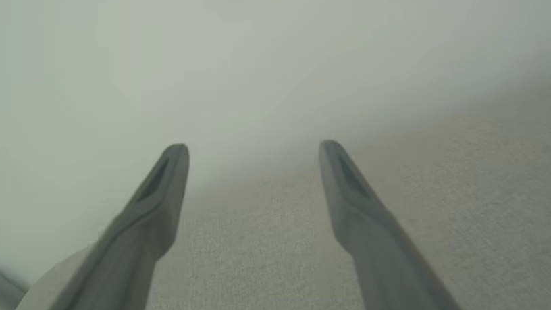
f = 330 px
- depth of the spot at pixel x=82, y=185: 572 millimetres
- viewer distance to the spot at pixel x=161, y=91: 497 millimetres
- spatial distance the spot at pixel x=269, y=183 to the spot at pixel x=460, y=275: 234 millimetres
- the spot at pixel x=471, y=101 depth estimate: 584 millimetres
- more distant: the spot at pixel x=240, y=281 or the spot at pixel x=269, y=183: the spot at pixel x=269, y=183
